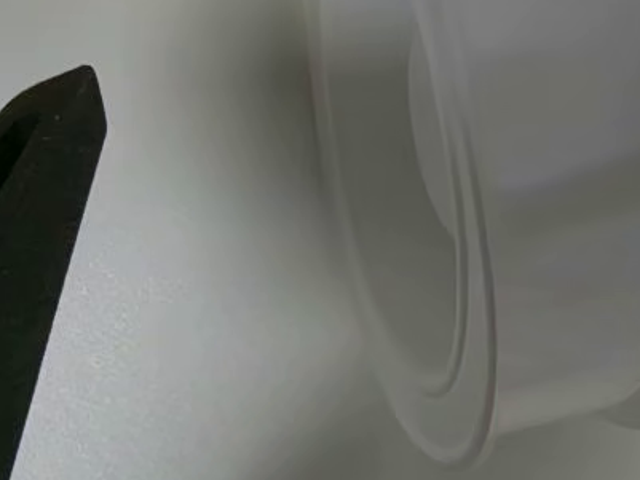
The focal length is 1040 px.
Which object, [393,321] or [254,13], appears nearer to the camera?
[393,321]

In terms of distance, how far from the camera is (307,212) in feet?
0.73

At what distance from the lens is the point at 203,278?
21.9 centimetres

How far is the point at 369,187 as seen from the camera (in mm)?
200

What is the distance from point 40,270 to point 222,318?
118mm

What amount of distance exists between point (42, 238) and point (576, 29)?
66 millimetres

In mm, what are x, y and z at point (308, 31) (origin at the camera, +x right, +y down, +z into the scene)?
(-2, -44, 215)

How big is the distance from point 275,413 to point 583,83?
0.12 m

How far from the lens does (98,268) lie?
8.46 inches

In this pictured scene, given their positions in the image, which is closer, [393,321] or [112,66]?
[393,321]

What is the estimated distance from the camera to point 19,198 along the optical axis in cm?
9.7

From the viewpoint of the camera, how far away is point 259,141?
219mm

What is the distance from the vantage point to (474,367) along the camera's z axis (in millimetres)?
135

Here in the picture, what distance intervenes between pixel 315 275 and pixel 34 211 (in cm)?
12.6

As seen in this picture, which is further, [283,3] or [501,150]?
[283,3]

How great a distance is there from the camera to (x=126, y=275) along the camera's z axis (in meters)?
0.22

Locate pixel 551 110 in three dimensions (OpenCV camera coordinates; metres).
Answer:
(0.028, -0.016, 0.122)

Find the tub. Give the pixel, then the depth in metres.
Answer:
[516, 121], 0.122 metres
